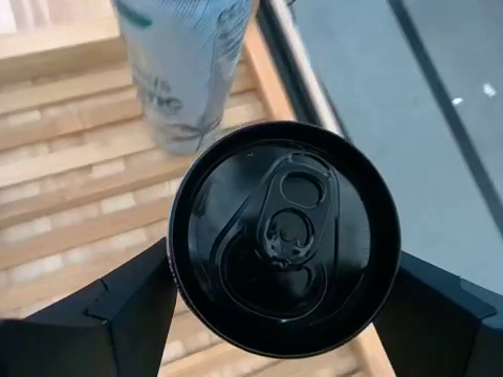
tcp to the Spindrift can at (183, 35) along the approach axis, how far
The axial distance from the jaws to the Spindrift can at (183, 35) is 4 cm.
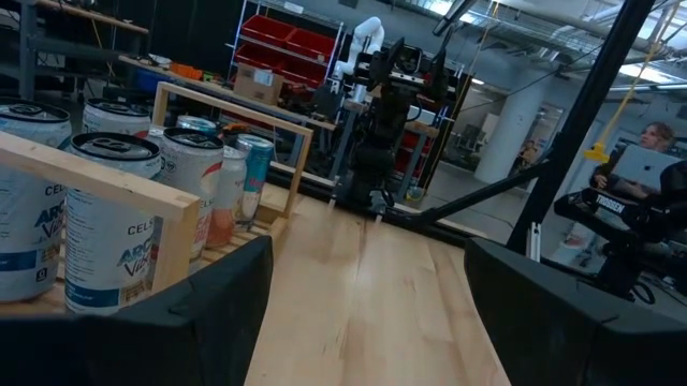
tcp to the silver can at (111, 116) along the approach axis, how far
The axial distance from the jaws to the silver can at (111, 116) is 23 cm.
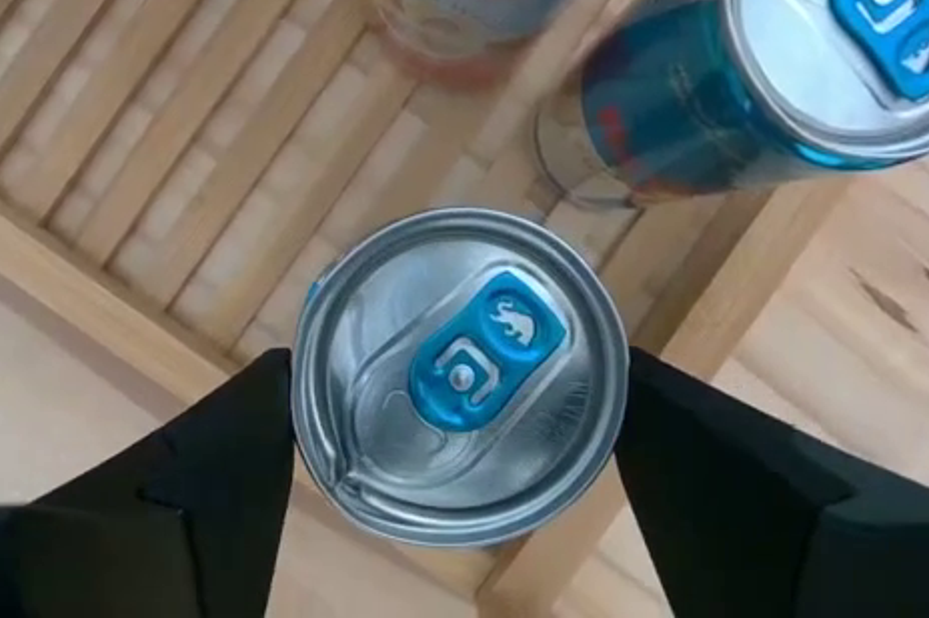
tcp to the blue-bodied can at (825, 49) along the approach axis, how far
The axial distance from the jaws to the blue-bodied can at (825, 49) is 1 cm.
